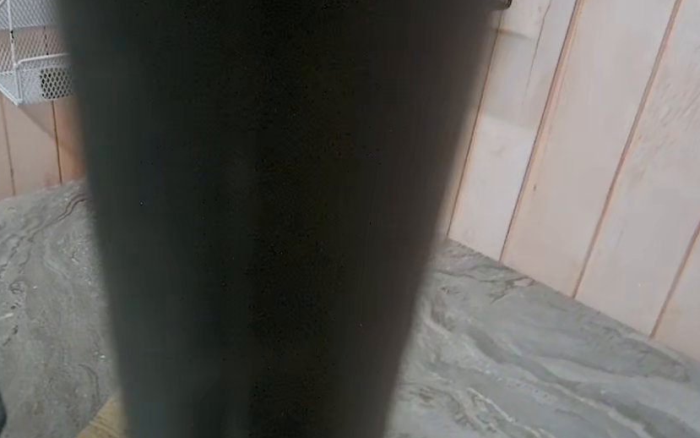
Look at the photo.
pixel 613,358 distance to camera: 55.3 cm
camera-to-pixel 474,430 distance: 45.3 cm
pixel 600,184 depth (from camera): 59.1 cm
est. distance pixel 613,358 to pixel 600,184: 14.9 cm
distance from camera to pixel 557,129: 60.2 cm
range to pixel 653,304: 58.7 cm
